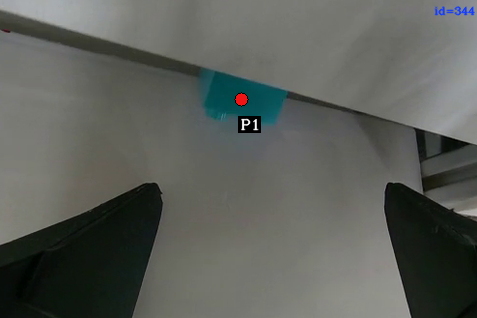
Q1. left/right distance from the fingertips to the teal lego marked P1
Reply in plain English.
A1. Just about 1.1 centimeters to the left.

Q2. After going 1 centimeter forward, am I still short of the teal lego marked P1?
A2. yes

